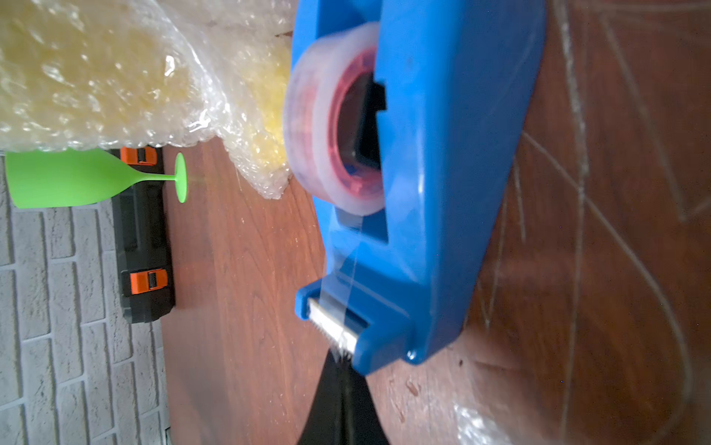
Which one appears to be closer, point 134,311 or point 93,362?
point 134,311

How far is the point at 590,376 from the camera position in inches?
2.65

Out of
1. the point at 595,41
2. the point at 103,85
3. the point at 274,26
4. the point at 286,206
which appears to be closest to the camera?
the point at 595,41

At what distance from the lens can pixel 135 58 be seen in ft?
0.30

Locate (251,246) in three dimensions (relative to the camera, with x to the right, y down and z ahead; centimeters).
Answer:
(-8.3, 2.2, 22.0)

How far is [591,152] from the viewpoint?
0.208ft

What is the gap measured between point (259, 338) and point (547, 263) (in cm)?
21.9

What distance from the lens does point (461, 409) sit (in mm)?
94

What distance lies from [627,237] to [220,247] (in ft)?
1.00

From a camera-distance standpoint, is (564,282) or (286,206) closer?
(564,282)

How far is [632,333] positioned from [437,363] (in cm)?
5.8

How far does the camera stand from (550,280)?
7.1 cm

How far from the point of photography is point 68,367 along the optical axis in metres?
0.59

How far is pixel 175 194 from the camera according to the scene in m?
0.43

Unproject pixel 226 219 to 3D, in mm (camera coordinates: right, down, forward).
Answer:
(-124, 0, 260)

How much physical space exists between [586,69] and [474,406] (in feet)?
0.34

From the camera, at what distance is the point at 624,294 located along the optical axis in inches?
2.42
